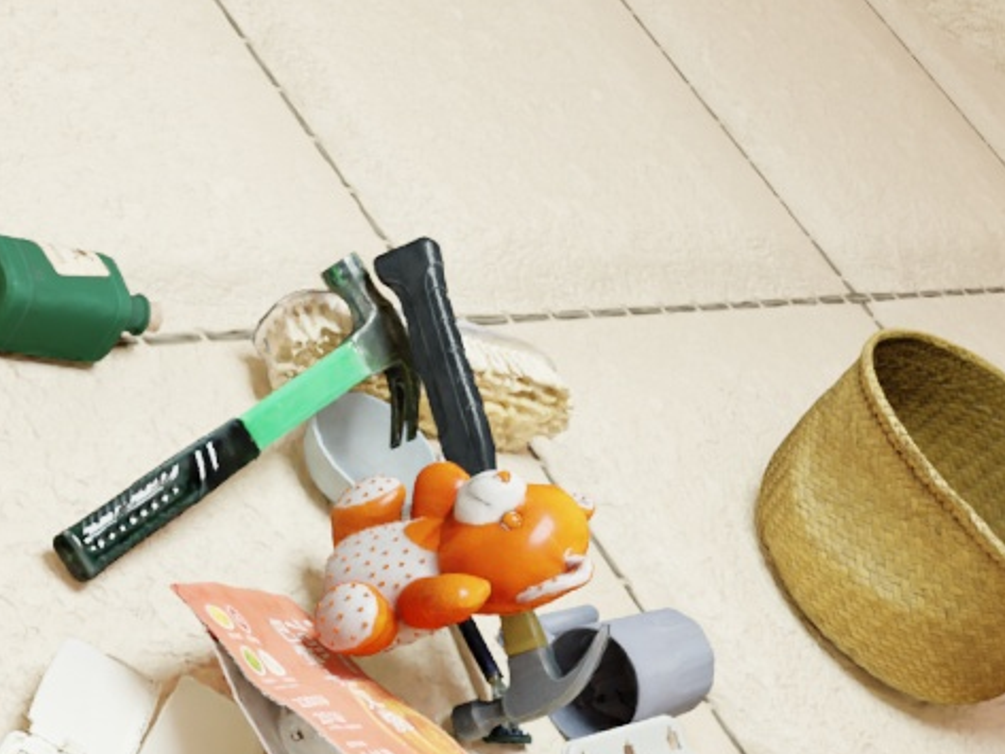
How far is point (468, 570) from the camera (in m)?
1.151
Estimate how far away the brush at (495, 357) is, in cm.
144.0
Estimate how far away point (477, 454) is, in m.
1.272
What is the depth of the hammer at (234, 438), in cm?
125.0
